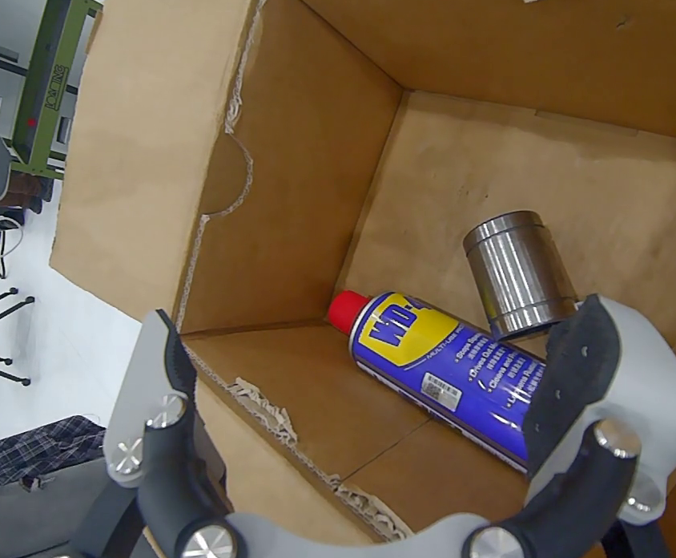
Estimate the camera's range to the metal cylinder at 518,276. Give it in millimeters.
About 215 mm
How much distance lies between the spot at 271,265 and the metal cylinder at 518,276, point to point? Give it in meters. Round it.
About 0.17 m
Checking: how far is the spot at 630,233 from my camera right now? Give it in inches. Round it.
About 9 in
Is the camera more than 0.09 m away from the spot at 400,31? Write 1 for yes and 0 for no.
1
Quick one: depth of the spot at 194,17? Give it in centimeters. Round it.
About 22 cm
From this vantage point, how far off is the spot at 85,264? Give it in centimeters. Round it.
About 28 cm
